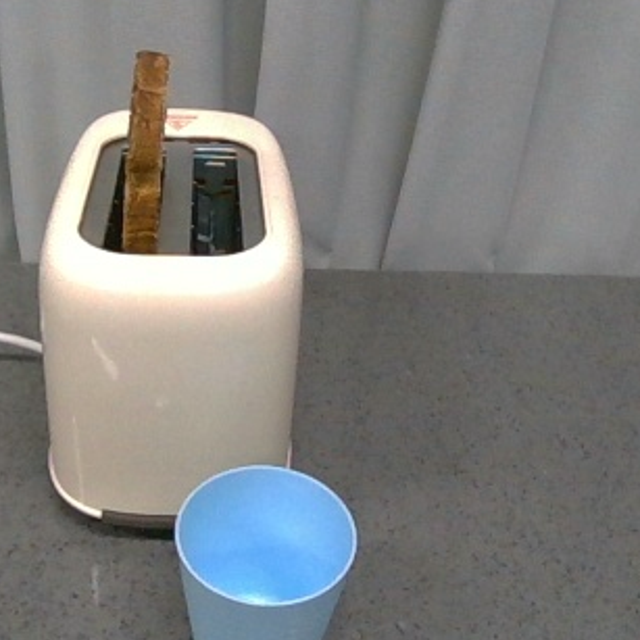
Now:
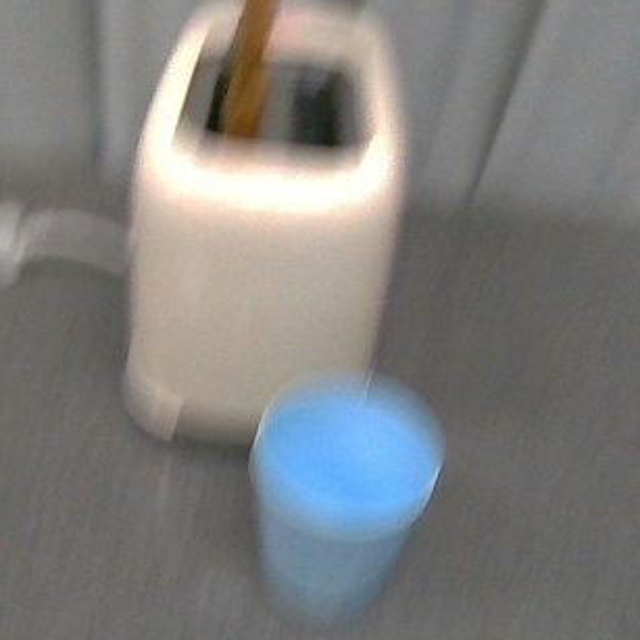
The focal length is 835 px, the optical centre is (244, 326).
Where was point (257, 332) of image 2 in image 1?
[174, 421]
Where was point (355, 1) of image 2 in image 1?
[251, 87]
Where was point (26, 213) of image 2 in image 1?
out of view
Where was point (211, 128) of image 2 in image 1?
[113, 228]
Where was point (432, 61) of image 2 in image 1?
[329, 140]
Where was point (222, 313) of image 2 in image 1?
[137, 406]
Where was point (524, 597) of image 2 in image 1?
out of view
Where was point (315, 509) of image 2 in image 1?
[241, 595]
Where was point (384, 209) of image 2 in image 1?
[285, 293]
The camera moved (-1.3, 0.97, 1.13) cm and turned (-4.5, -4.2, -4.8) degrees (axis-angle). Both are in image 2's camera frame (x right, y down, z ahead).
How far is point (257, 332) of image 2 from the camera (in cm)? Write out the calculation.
In image 1: (174, 421)
Lens distortion: small
Without the rotation = (174, 421) rotated by (4.5, 4.2, 4.8) degrees = (231, 351)
Shift in x = 231 − 257 = -26 px
Pixels from centre = 231 − 244 = -13 px
Depth = (focal length × move right − pixels from centre × move ahead) / shift = (835 × (-1.3) − (-13) × 1.13) / (-26) = (-1085.5 − (-14.69)) / (-26) = -1070.81 / (-26) = 41.2 cm
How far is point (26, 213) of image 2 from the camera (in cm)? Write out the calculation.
In image 1: out of view, so can't triangulate
Depth ≈ 60.6 cm
